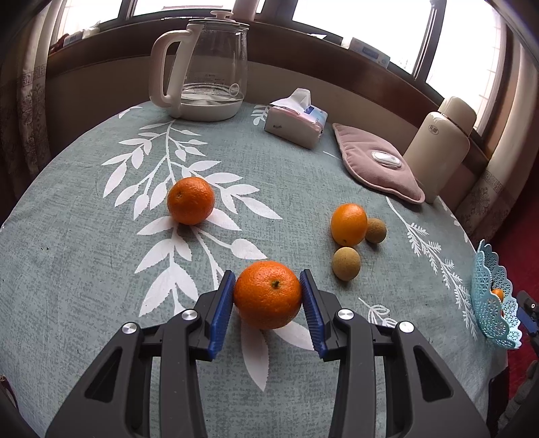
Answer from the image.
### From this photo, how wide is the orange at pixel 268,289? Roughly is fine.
4 centimeters.

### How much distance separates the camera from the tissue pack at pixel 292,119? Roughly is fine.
30 centimeters.

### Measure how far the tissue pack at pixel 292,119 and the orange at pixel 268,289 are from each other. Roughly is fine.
29 centimeters.

